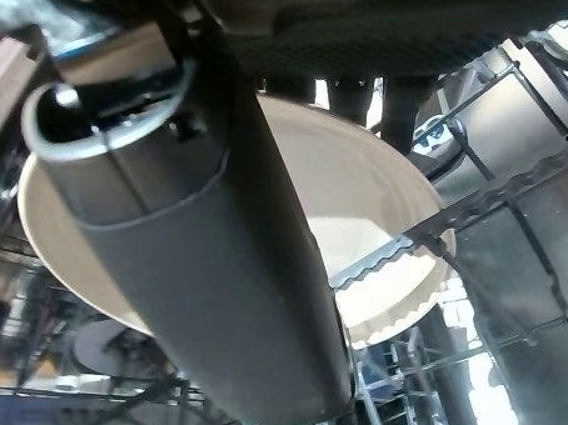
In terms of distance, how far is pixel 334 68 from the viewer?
7.4 centimetres

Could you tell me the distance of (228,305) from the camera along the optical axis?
74mm

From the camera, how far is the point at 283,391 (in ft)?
0.360

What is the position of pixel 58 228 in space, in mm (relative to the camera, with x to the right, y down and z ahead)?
(-114, 8, 201)

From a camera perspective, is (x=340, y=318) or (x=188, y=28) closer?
(x=188, y=28)

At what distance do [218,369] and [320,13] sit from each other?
82mm

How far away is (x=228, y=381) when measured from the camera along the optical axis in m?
0.100

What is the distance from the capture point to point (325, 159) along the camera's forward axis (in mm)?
133

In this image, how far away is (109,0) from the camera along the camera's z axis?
0.049 metres

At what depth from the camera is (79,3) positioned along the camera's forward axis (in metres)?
0.050

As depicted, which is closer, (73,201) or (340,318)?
(73,201)

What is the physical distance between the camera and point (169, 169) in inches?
2.12

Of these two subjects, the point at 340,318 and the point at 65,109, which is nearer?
the point at 65,109

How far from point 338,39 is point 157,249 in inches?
1.75

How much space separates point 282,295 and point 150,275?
0.025 m

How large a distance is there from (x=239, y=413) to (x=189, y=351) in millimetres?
45

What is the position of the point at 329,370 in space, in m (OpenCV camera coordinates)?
(0.013, 0.046, 0.108)

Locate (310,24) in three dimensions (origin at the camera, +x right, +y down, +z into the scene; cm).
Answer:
(0.4, -2.7, 5.6)

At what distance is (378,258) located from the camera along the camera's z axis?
0.151 metres

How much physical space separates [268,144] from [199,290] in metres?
0.029

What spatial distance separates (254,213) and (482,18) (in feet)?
0.148
